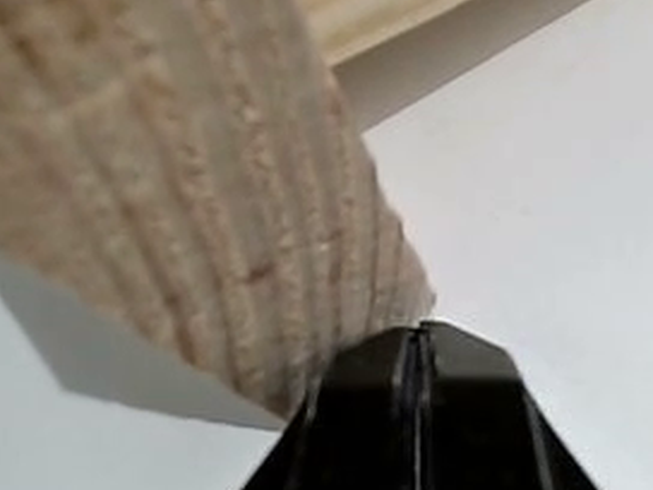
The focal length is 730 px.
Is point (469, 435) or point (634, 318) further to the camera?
point (634, 318)

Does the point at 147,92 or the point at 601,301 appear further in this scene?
the point at 601,301

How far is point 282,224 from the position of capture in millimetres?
76

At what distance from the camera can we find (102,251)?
2.69 inches

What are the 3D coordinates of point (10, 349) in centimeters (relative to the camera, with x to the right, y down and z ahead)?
(-4.5, 1.5, 11.1)

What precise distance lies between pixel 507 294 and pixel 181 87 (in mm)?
55

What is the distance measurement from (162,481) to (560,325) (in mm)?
56

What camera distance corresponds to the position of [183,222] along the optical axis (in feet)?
0.230

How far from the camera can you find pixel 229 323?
0.081 meters

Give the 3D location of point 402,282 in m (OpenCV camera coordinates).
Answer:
(0.010, 0.005, 0.095)

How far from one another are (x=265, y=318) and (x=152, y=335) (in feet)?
0.041

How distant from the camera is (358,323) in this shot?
0.093 m

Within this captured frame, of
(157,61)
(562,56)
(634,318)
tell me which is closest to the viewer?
(157,61)

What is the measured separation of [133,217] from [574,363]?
5.9 cm

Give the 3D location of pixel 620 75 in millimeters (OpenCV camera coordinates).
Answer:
(49, -28, 118)

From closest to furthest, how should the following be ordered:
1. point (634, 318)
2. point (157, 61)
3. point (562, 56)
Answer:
point (157, 61) < point (634, 318) < point (562, 56)

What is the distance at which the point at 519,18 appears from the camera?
0.421 feet

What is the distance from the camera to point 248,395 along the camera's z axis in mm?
92

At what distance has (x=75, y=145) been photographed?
0.211 feet

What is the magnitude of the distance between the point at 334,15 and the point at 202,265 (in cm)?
4.1

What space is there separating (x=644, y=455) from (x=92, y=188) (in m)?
0.069

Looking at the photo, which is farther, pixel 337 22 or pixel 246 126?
pixel 337 22

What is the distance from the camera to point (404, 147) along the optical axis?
118 mm
